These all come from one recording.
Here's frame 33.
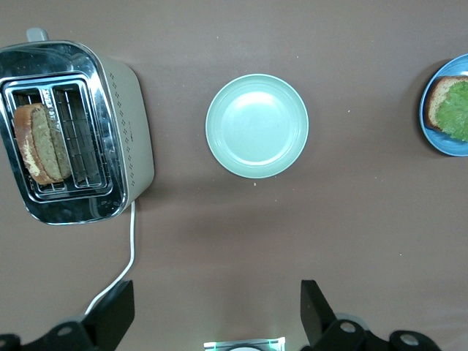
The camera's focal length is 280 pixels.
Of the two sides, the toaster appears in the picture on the left.
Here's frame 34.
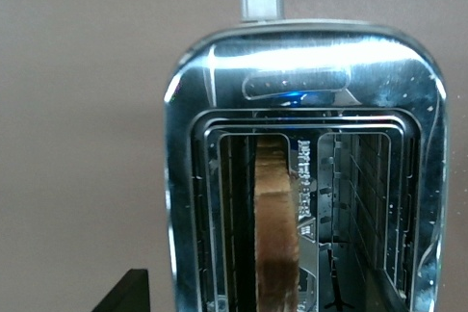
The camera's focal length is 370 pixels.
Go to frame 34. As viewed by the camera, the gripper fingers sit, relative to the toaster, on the left.
